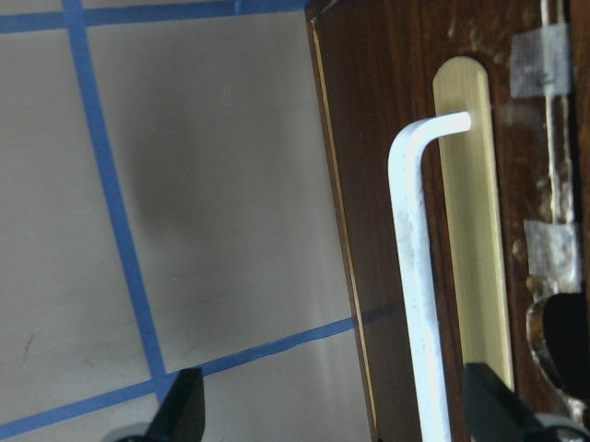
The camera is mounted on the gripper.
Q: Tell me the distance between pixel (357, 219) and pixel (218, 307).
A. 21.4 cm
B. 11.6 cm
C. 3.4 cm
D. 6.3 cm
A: B.
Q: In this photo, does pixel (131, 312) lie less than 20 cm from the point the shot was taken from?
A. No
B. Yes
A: A.
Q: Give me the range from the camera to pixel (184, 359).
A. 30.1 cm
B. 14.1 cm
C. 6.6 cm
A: A.
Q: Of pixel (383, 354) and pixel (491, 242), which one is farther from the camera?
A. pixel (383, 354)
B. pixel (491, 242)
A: A.
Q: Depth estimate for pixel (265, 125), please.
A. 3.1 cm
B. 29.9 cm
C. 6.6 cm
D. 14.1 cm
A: B.
